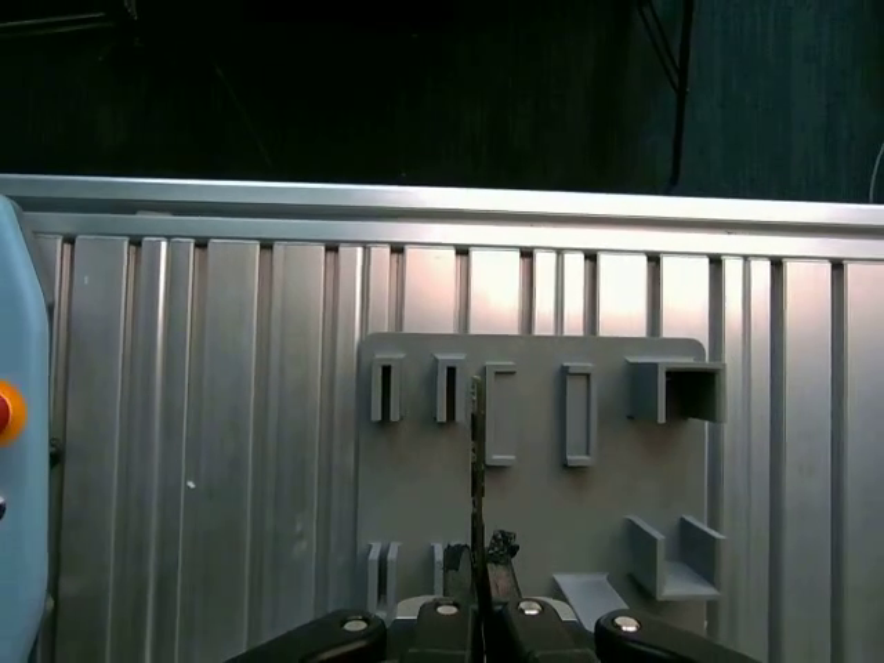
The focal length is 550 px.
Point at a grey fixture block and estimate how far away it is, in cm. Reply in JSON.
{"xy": [685, 386], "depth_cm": 32.2}
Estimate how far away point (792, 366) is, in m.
0.337
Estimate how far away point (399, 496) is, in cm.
32.0
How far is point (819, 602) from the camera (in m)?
0.333
